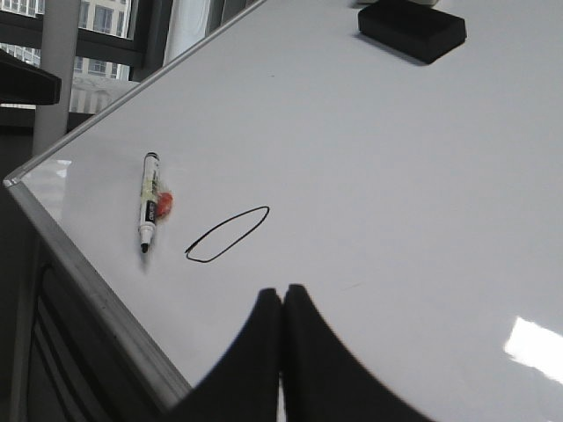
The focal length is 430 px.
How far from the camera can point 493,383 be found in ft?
0.818

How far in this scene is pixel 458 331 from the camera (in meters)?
0.274

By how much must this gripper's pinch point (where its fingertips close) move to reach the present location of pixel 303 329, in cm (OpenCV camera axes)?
(0.3, -0.6, -2.8)

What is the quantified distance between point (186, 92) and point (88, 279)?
0.930 ft

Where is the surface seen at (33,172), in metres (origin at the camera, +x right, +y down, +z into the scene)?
(-0.319, -0.037, 0.553)

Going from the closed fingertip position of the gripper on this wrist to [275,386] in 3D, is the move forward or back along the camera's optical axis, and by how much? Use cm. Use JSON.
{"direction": "back", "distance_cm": 4.7}

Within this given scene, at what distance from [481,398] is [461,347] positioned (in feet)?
0.100

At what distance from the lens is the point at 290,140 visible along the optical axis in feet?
1.465

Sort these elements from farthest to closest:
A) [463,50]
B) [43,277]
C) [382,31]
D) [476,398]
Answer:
1. [43,277]
2. [382,31]
3. [463,50]
4. [476,398]

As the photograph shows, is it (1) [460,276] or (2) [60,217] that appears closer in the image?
(1) [460,276]

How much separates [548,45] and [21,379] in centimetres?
83.4

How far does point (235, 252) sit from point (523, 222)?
0.731 feet

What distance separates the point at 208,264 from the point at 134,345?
8.5 cm

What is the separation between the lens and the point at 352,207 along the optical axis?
36.5 cm

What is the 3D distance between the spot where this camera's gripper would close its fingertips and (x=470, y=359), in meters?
0.193

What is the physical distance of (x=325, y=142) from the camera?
42.7cm

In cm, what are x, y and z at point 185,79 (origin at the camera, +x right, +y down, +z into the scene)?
(-13.7, -16.8, 59.5)

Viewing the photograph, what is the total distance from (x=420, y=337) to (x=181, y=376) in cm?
16.6

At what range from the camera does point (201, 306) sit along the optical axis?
0.344m

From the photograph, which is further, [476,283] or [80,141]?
[80,141]

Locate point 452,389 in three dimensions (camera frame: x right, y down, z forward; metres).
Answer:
(0.098, 0.110, 0.253)

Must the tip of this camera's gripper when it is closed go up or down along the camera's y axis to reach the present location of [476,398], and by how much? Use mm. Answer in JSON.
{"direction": "down", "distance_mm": 80}

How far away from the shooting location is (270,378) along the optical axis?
0.072m

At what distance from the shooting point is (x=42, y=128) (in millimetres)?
569

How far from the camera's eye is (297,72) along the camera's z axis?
0.524 m

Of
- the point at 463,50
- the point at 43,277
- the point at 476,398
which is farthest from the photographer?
the point at 43,277
